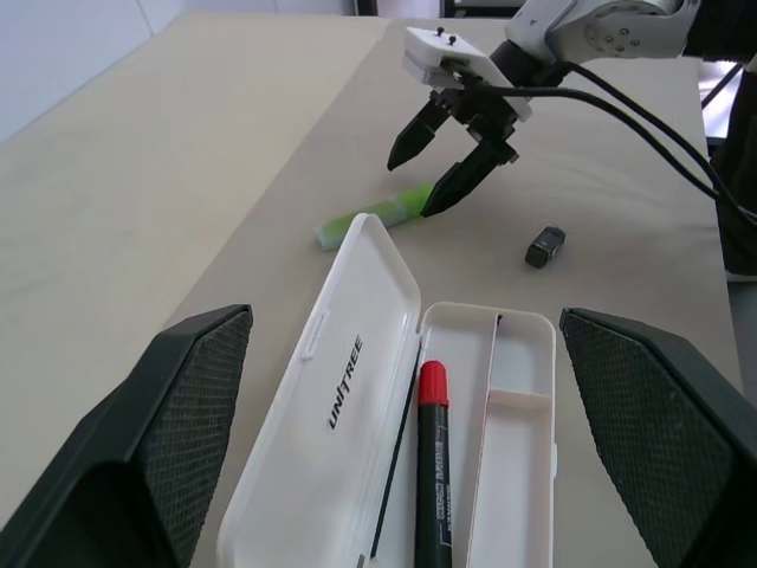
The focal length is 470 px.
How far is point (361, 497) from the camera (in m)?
0.240
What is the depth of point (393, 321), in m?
0.290
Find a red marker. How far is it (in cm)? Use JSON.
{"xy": [434, 459], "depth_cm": 24.5}
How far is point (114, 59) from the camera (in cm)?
66.3
